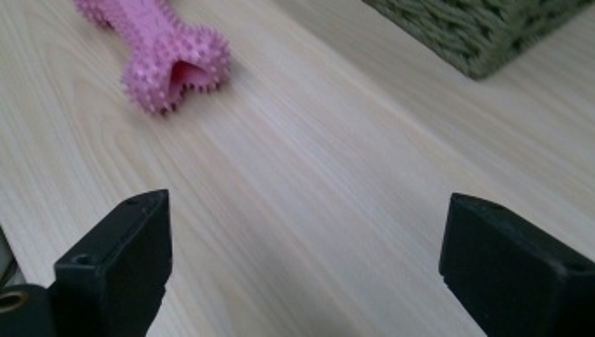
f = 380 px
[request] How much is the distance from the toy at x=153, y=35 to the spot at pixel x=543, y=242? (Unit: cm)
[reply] 18.8 cm.
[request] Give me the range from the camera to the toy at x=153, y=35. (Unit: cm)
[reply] 19.3 cm.
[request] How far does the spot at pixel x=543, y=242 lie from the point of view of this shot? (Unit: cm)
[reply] 7.4 cm.
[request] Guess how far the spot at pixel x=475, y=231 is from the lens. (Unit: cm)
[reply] 8.7 cm.
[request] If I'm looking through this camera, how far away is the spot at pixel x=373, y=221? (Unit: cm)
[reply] 17.2 cm.
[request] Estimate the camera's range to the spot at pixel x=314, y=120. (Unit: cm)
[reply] 19.9 cm.
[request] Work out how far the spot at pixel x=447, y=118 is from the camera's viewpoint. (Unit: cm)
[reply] 19.9 cm.
